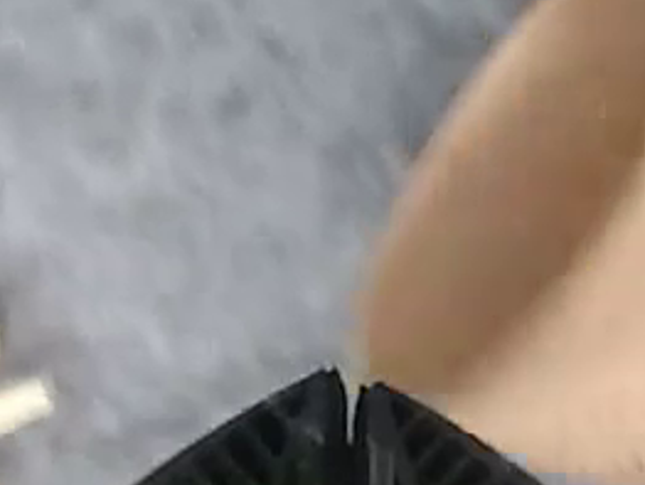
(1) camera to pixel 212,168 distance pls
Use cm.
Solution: About 19.1 centimetres.
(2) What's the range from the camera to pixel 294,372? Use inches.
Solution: About 8.1 inches.
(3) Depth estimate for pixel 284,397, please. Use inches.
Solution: About 5.0 inches.
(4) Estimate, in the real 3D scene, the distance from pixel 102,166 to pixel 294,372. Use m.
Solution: About 0.051 metres.
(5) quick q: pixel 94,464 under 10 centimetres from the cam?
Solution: No.
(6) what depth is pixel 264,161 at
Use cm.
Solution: About 18.9 centimetres.
